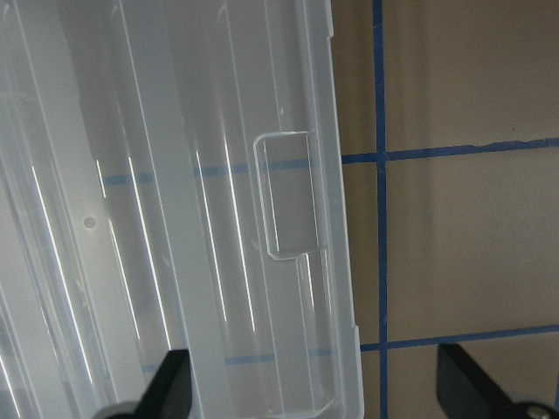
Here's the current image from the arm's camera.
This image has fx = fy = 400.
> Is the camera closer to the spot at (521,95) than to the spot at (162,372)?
No.
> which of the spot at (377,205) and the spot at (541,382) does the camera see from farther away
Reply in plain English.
In terms of distance to the camera, between the spot at (377,205) and the spot at (541,382) the larger belongs to the spot at (541,382).
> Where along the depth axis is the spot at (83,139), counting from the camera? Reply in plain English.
In this image, the depth of the spot at (83,139) is roughly 40.9 cm.
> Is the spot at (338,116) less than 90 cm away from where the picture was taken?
Yes.
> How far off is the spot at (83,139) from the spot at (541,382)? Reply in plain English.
From the spot at (541,382) to the spot at (83,139) it is 63.9 cm.
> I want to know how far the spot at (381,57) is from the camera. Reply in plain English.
The spot at (381,57) sits 42.5 cm from the camera.
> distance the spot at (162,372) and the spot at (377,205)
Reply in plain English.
distance from the spot at (162,372) to the spot at (377,205) is roughly 37.2 cm
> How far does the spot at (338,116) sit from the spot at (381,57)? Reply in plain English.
The estimated distance from the spot at (338,116) to the spot at (381,57) is 7.5 cm.
